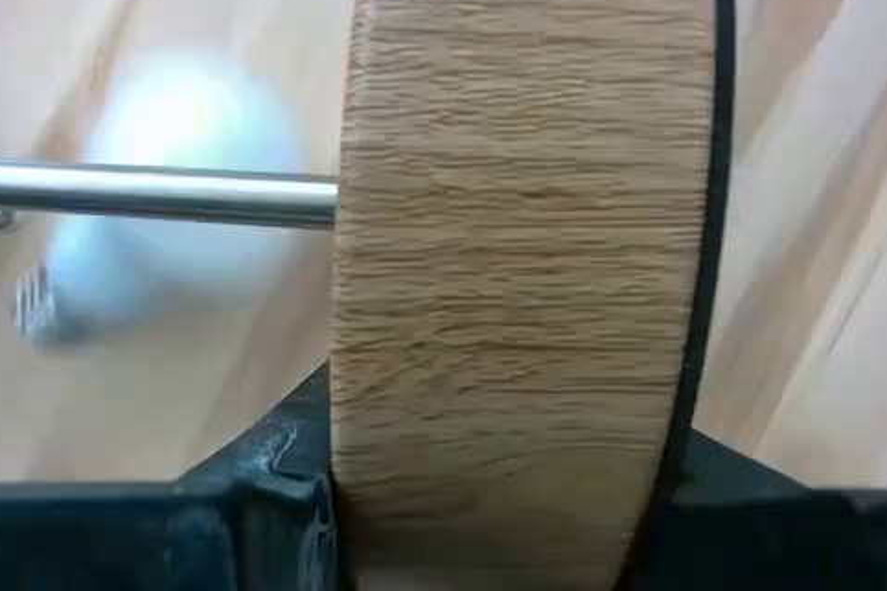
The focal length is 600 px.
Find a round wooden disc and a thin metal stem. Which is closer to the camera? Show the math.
Round wooden disc: at (519, 260), depth ≈ 5.8 cm
Thin metal stem: at (105, 188), depth ≈ 12.9 cm
Depths: 5.8 < 12.9
Closer: round wooden disc
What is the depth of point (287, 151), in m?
0.209
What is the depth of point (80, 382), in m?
0.201
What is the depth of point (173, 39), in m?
0.206
